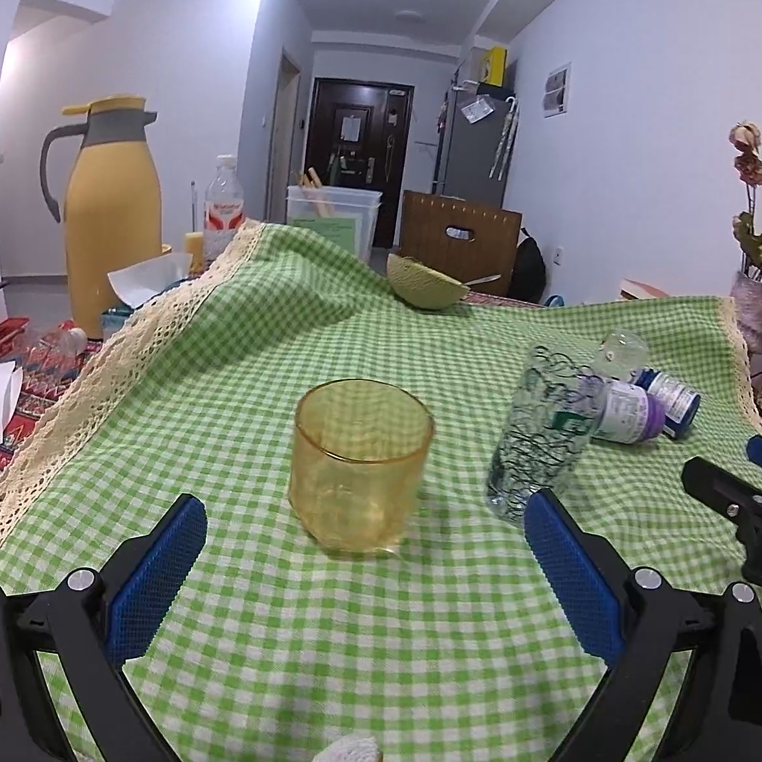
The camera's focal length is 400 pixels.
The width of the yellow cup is 2.8 in.
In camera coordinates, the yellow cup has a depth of 7.2 in.
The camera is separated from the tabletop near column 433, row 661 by 6.6 in.
